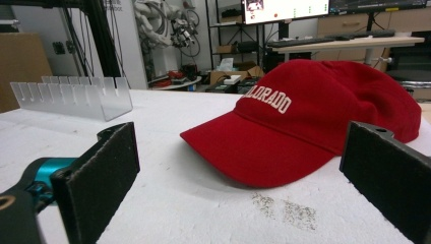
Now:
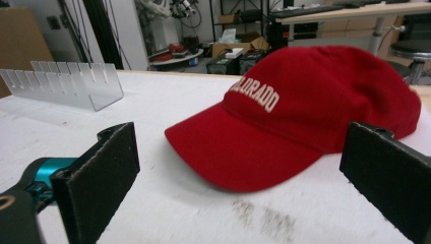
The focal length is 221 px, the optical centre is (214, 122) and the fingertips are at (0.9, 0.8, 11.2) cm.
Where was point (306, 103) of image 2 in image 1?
[316, 106]
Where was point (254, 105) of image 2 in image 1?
[267, 108]
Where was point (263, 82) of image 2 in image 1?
[275, 89]
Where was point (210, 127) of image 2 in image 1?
[226, 129]
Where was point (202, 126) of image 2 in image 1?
[218, 128]
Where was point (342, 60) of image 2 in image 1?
[344, 73]
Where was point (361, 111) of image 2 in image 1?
[368, 115]
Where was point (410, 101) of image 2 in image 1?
[411, 106]
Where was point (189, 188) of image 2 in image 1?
[207, 185]
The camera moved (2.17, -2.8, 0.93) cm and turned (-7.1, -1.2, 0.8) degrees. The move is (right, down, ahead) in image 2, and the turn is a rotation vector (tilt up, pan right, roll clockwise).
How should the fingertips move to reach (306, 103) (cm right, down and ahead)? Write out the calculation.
In image 1: (316, 106)
Lens distortion: small
With the camera's turn undone = (316, 106) rotated by (7.1, 1.2, -0.8) degrees = (323, 76)
Shift in y = 76 − 103 = -27 px
Pixels from centre = 76 − 122 = -46 px
Depth = (focal length × move down − pixels from centre × move ahead) / shift = (221 × (-2.8) − (-46) × 0.93) / (-27) = (-618.8 − (-42.78)) / (-27) = -576.02 / (-27) = 21.3 cm
Right of the camera = (x − centre x) × depth / focal length = (306 − 214) × 21.3 / 221 = 8.9 cm
Down from the camera = (y − centre y) × depth / focal length = (103 − 122) × 21.3 / 221 = -1.8 cm
Offset = (right, down, depth) − fingertips = (8.9, -1.8, 21.3) − (0.9, 0.8, 11.2) = (8.0, -2.6, 10.1) cm
Between the fingers? no
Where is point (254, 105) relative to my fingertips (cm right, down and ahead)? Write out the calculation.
In image 1: (267, 108)
Lens distortion: small
With the camera's turn undone = (267, 108) rotated by (7.1, 1.2, -0.8) degrees = (272, 79)
Shift in y = 79 − 105 = -26 px
Pixels from centre = 79 − 122 = -43 px
Depth = (focal length × move down − pixels from centre × move ahead) / shift = (221 × (-2.8) − (-43) × 0.93) / (-26) = (-618.8 − (-39.99)) / (-26) = -578.81 / (-26) = 22.3 cm
Right of the camera = (x − centre x) × depth / focal length = (254 − 214) × 22.3 / 221 = 4.0 cm
Down from the camera = (y − centre y) × depth / focal length = (105 − 122) × 22.3 / 221 = -1.7 cm
Offset = (right, down, depth) − fingertips = (4.0, -1.7, 22.3) − (0.9, 0.8, 11.2) = (3.1, -2.5, 11.1) cm
Between the fingers? no
